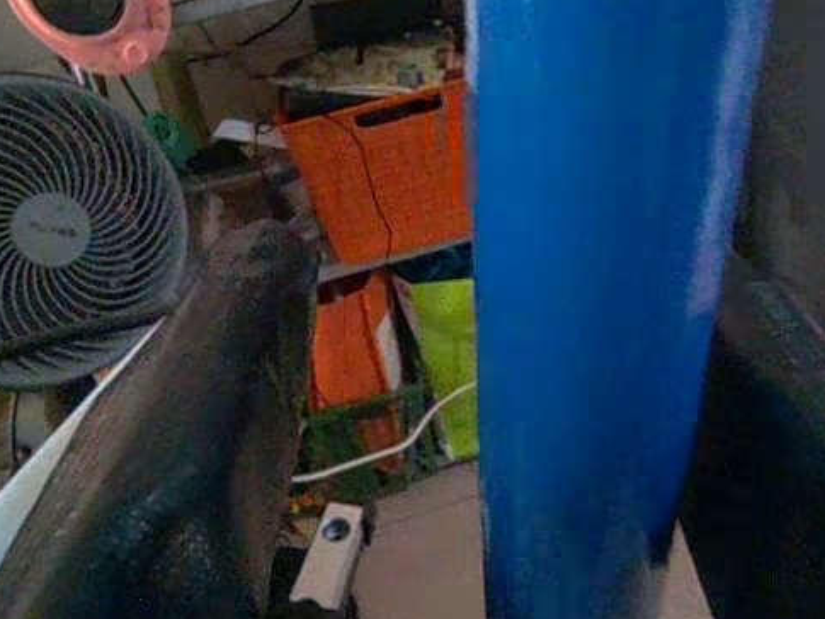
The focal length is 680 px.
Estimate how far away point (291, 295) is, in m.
0.079
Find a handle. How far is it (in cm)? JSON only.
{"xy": [613, 247], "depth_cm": 5.4}
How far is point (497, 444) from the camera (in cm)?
6.4
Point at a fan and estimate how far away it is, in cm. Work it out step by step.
Position in the image: (34, 232)
Endpoints: (34, 77), (34, 335)
Size in the image = 335 − 77 = 258 px
Physical size ≈ 23.7 cm
Depth = focal length × physical size ÷ size in the image = 680 × 23.7 ÷ 258 = 62.5 cm
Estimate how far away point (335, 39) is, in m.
1.033
